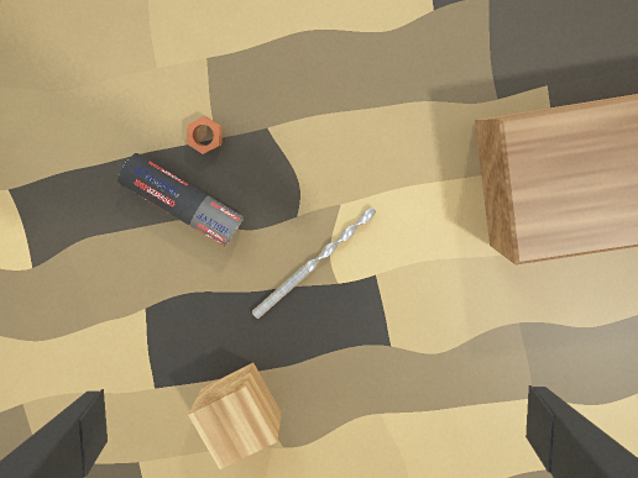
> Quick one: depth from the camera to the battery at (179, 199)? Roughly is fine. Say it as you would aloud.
two hundred fifty millimetres
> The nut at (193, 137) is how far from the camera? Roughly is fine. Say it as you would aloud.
two hundred fifty-five millimetres
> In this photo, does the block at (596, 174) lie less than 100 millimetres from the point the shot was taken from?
no
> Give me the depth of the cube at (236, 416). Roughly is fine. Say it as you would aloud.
two hundred fifty-three millimetres
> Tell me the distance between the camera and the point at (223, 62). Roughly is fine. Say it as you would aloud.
two hundred fifty-five millimetres
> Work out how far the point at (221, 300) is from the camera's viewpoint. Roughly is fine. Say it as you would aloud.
two hundred seventy-two millimetres
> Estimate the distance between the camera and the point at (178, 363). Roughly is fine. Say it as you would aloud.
two hundred seventy-seven millimetres
